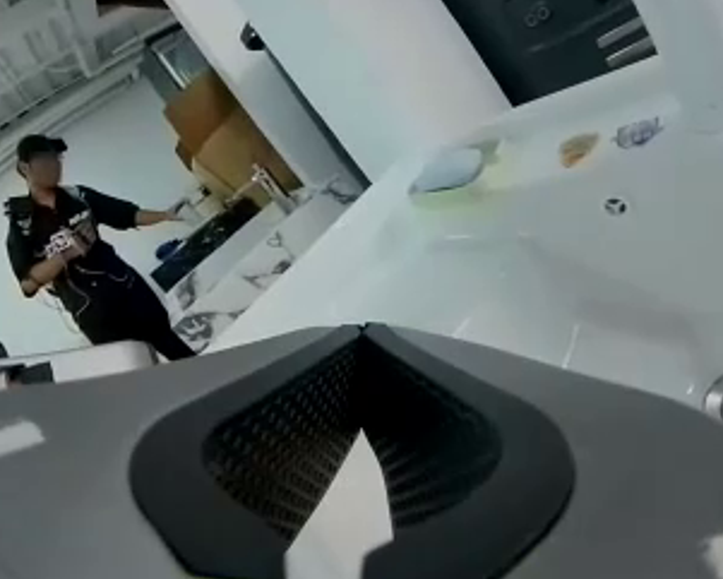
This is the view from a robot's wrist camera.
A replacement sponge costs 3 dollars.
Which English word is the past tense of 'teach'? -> Taught
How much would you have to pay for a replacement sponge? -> A replacement sponge costs 3 dollars.
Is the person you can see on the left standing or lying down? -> The person is standing.
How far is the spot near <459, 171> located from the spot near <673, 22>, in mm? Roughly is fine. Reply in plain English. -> That's roughly 246 millimeters.
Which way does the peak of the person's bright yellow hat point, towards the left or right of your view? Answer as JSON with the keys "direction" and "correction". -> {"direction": "right", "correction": "The hat is black, not bright yellow."}
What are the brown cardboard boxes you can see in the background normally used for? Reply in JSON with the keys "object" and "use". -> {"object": "cardboard boxes", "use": "packing, storing or shipping things"}
